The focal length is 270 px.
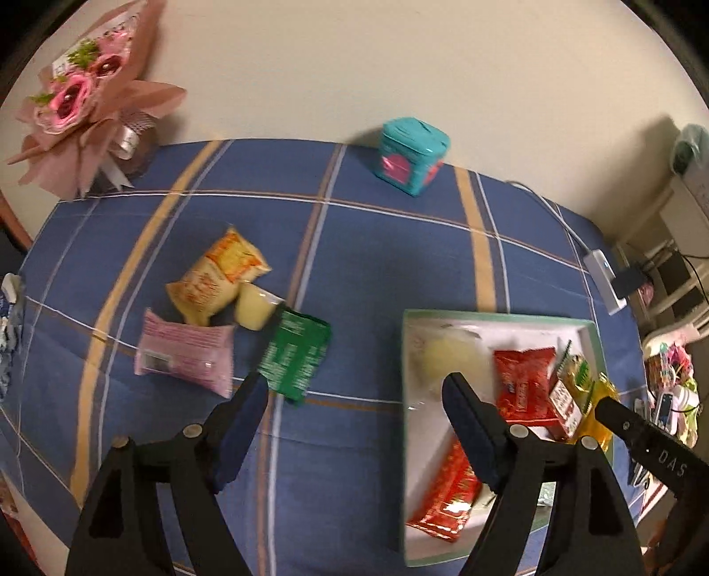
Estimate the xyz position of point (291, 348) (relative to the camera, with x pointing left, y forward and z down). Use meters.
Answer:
(0.051, 0.216, 0.036)

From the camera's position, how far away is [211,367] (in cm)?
19.7

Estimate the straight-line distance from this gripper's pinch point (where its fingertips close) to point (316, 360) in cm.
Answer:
9.4

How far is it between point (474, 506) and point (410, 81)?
520mm

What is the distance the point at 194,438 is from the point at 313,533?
0.18 m

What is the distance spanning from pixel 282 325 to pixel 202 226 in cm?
18.4

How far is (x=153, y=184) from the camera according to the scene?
323 millimetres

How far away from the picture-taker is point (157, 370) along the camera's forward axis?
0.19m

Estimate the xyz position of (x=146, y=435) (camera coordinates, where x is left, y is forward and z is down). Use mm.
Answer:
(197, 181, 125)

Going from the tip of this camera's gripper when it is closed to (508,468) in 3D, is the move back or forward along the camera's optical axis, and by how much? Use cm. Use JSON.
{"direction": "back", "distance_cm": 7.1}

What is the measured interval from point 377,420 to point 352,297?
120 mm

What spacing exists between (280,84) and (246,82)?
57 mm

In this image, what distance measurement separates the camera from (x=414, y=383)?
8.27 inches

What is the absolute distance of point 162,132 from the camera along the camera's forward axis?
350 millimetres

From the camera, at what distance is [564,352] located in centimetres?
26.2

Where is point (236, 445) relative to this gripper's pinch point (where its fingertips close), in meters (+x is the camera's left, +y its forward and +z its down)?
(0.038, -0.056, 0.011)

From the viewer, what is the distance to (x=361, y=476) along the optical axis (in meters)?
0.20

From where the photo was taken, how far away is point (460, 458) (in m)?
0.20

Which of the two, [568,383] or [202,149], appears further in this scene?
[202,149]

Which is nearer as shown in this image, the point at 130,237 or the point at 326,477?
the point at 326,477

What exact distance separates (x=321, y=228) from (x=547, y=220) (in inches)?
15.93

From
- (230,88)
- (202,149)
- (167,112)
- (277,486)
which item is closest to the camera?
(277,486)

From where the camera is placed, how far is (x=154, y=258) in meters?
0.27

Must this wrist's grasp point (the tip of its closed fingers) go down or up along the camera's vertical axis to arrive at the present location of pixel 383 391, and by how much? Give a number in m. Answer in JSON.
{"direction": "down", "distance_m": 0.043}

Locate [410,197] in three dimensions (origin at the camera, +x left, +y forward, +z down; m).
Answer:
(-0.078, 0.351, -0.147)

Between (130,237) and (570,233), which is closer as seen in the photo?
(130,237)

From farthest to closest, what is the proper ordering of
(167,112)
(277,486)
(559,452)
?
(167,112) → (277,486) → (559,452)
